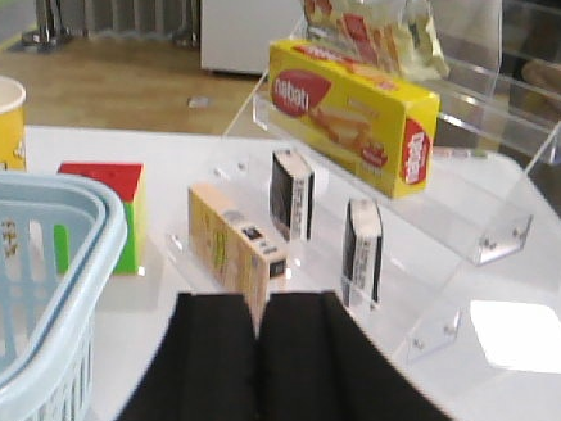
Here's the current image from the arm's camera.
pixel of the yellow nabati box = (352, 116)
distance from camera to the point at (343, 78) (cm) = 53.5
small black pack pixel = (292, 194)
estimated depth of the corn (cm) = Not in frame
